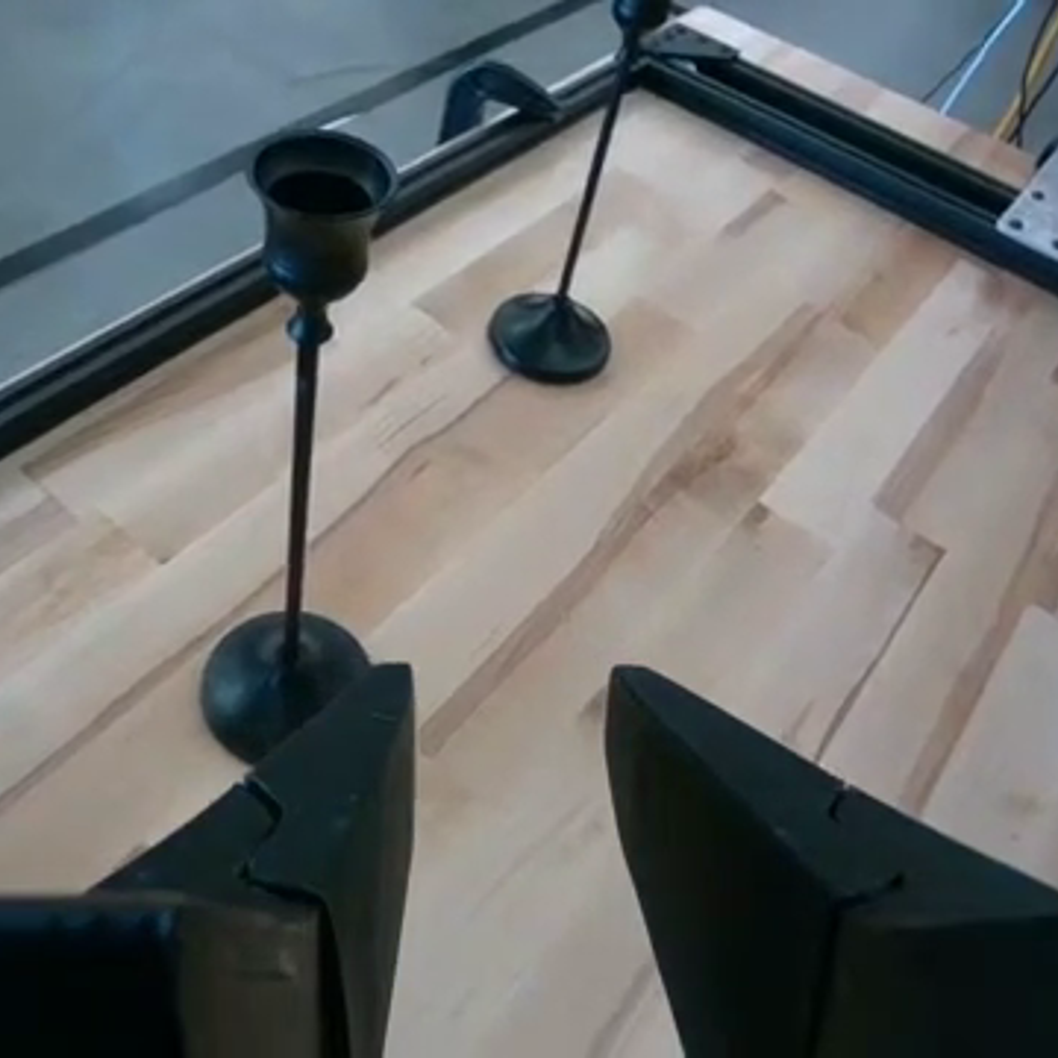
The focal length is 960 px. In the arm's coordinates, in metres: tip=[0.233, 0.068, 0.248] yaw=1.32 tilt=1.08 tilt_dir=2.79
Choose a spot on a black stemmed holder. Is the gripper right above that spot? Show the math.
Black stemmed holder: at (286, 662)
Spot straight below the gripper: below the image
Gap right in the image ≈ -0.026 m
Gap up in the image ≈ 0.151 m
Image right, in the arm's axes = (cos(yaw), sin(yaw)) = (cos(1.32), sin(1.32)) = (0.248, 0.969)
Image up, in the arm's axes = (-sin(yaw), cos(yaw)) = (-0.969, 0.248)
Move = gap right × image right + gap up × image up = -0.026 × (0.248, 0.969) + 0.151 × (-0.969, 0.248) = (-0.153, 0.012) m
New position = tip + move = (0.233, 0.068) + (-0.153, 0.012) = (0.080, 0.080) m
Distance to move = √((-0.153)² + 0.012²) = 0.153 m
Lined up (within 0.02 m)? 0.153 ≥ 0.02, so no
